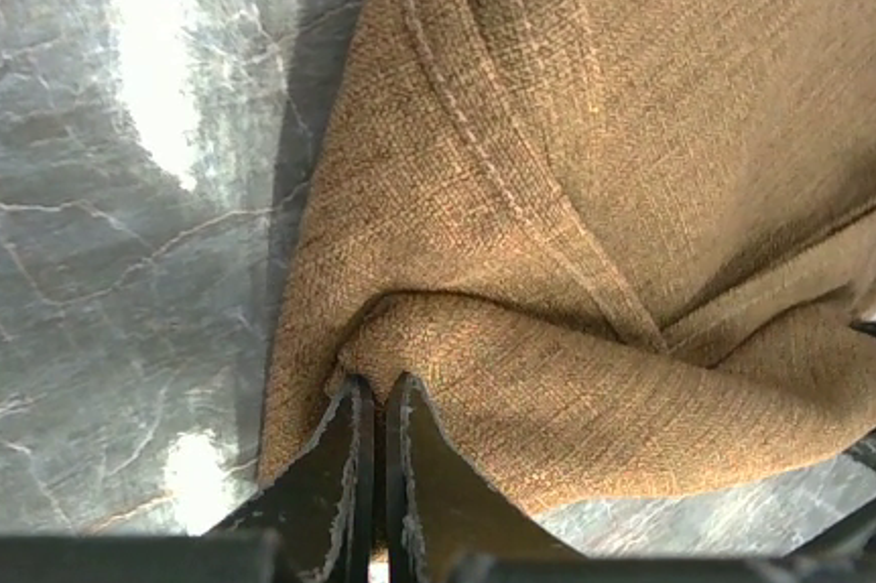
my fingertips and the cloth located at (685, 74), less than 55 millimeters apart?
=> No
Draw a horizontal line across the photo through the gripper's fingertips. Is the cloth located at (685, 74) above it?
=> Yes
